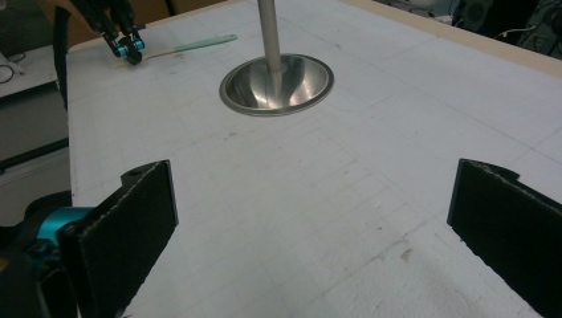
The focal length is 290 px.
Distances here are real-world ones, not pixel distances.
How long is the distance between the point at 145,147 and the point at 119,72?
213 mm

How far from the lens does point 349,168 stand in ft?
0.831

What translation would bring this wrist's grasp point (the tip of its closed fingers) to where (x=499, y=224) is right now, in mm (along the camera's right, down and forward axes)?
(50, 9, -36)

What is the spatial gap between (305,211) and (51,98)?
1923 millimetres

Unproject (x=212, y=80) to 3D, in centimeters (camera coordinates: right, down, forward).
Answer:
(-9.3, -10.9, 39.5)

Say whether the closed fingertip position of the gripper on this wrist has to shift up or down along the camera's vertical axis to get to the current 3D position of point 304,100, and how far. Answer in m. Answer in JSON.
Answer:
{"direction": "up", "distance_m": 0.076}

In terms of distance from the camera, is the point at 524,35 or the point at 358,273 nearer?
the point at 358,273

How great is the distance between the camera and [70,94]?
16.18 inches

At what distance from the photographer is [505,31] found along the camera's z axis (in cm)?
130.7

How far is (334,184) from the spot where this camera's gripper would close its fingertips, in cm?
13.6

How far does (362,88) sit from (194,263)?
26.3cm

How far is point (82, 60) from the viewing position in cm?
49.4

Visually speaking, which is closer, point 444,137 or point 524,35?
point 444,137

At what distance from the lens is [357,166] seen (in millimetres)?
255

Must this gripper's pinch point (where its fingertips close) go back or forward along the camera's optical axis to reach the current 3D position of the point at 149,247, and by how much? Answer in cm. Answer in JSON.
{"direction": "back", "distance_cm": 3.8}

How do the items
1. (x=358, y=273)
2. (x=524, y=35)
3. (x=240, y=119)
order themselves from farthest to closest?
(x=524, y=35) → (x=240, y=119) → (x=358, y=273)

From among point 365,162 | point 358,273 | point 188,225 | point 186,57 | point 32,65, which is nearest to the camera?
point 358,273

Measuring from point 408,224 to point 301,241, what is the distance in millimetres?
79

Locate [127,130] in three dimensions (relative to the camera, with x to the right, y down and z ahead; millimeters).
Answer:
(-177, -33, 332)

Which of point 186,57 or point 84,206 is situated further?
point 186,57

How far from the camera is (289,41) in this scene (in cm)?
45.6

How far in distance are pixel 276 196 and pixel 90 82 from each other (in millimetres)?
371

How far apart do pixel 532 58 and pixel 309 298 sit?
395 millimetres

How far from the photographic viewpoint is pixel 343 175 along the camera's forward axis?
0.814 ft

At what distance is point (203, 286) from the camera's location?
0.633ft

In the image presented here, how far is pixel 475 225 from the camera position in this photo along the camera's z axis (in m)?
0.085

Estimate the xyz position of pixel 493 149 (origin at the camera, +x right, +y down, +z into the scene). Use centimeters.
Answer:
(18.7, -0.9, 25.0)
